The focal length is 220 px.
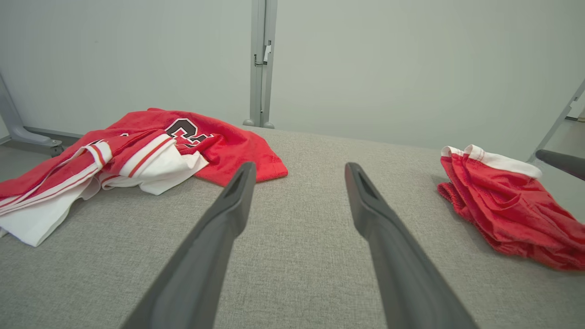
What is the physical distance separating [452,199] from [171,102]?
2.534 feet

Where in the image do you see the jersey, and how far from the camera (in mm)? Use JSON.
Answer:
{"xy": [228, 141], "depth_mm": 313}

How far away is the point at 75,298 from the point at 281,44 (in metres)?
0.64

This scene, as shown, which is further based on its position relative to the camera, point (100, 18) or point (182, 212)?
point (100, 18)

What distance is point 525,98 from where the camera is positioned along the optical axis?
629 millimetres

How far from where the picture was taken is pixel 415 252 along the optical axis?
6.0 cm

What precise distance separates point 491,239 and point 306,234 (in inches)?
7.93

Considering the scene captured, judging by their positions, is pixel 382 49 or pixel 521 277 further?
pixel 382 49

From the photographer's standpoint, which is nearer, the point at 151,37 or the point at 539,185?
the point at 539,185

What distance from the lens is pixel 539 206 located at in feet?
0.74

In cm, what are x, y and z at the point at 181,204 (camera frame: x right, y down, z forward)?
(-12.1, 5.3, 23.8)

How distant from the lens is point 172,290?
5.2 centimetres

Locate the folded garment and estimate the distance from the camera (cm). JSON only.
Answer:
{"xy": [502, 210], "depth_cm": 22.6}

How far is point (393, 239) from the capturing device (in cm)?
6.4

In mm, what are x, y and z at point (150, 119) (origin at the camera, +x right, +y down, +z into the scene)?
(-214, -54, 330)

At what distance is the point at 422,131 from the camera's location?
28.14 inches

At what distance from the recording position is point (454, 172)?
0.934 ft

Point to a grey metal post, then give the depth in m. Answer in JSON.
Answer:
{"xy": [257, 64], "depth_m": 0.645}

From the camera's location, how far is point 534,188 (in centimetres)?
27.3

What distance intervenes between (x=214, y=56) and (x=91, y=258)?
0.59 metres
